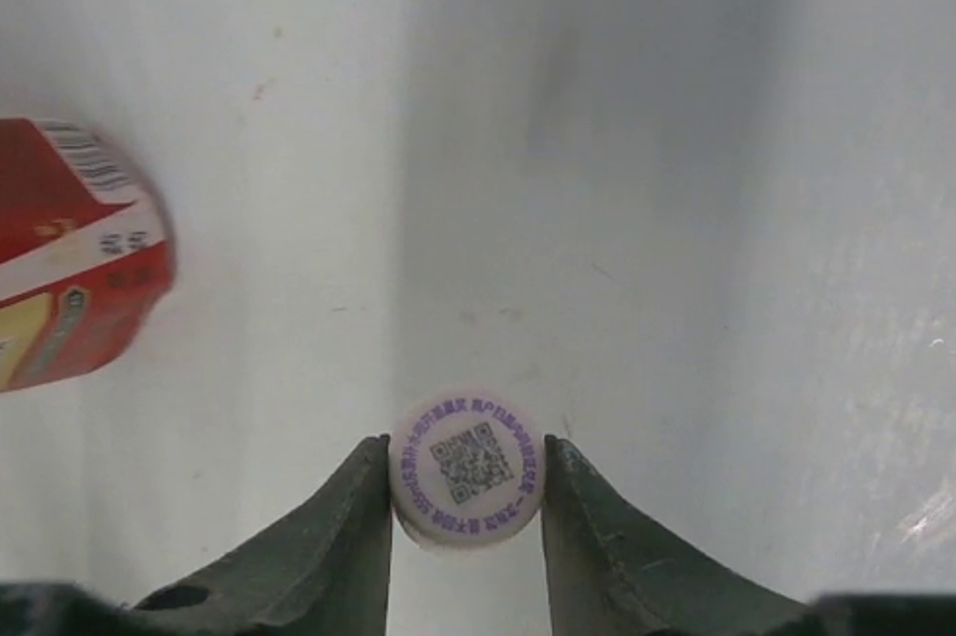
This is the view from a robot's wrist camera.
Determine whether the loose white cap near (467, 469) is wider than 5.2 cm. Answer in JSON. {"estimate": false}
Depth to the loose white cap near (467, 469), please. Answer in centimetres. A rough figure will do. Answer in JSON. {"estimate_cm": 13}
